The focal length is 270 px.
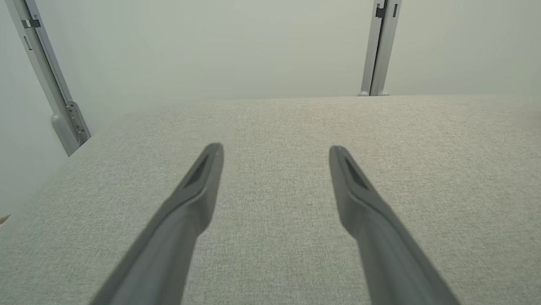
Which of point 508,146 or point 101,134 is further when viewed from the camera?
point 101,134

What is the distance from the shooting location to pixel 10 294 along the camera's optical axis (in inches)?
8.31

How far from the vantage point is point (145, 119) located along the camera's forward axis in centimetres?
46.4

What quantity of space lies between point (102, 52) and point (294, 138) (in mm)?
760

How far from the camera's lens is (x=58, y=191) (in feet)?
1.038

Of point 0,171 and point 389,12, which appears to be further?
point 389,12

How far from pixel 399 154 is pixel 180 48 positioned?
0.714m

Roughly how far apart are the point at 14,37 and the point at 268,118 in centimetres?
70.7

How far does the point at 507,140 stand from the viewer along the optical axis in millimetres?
354

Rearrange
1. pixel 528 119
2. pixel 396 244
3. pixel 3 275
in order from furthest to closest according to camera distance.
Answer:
pixel 528 119 → pixel 3 275 → pixel 396 244

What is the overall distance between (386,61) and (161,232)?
2.957ft

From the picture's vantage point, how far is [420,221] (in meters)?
0.252

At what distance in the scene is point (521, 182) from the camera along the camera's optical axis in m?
0.286

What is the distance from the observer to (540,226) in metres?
0.242

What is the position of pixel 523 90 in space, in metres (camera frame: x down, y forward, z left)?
(-0.210, 0.863, -0.860)

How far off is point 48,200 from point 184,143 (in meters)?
0.173

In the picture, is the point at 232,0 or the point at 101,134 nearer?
the point at 101,134

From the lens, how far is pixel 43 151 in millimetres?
717

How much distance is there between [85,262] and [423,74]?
37.89 inches

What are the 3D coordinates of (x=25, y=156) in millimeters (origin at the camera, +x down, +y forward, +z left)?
(11, 655, 632)

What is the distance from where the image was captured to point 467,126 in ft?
1.266

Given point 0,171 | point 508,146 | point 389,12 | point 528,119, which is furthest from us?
point 389,12

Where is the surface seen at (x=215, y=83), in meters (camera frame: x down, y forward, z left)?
(-0.227, 0.859, 0.180)
